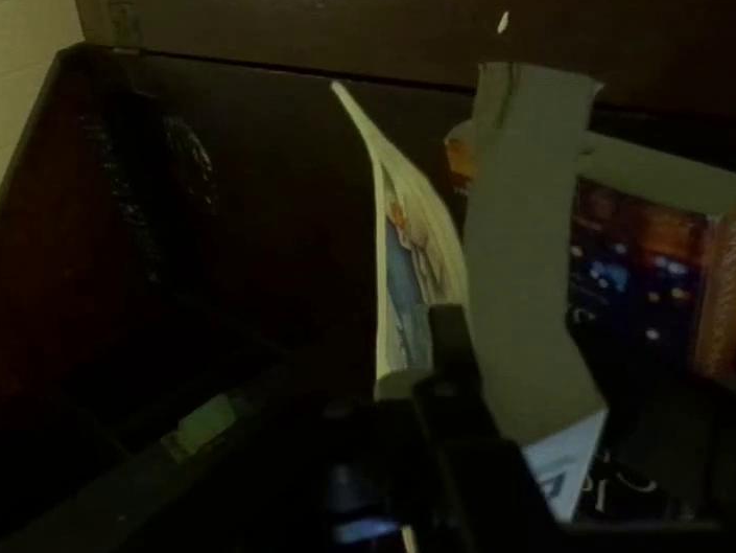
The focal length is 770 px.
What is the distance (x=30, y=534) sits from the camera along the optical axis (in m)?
0.382

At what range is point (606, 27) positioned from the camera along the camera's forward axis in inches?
10.72

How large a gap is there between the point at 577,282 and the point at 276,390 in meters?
0.214

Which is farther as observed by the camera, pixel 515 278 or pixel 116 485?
pixel 116 485

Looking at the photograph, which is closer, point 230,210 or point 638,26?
point 638,26

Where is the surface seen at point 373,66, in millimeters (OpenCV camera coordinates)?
(3, -105, 381)

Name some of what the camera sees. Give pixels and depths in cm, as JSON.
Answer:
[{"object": "dark-covered book", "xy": [640, 275], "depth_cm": 26.4}]

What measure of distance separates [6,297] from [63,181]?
10.6 cm

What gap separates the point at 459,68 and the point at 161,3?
0.875 ft

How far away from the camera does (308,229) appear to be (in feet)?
1.659

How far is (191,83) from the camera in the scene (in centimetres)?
53.2

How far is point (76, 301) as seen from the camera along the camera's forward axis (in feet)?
2.215

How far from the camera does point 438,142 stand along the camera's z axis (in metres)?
0.371

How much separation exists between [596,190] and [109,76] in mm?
484

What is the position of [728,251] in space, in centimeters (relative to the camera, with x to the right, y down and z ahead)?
(11.7, -0.8, 24.7)

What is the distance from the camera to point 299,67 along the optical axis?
43.0 cm

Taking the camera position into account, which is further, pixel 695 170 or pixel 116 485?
pixel 116 485

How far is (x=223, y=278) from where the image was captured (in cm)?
64.4
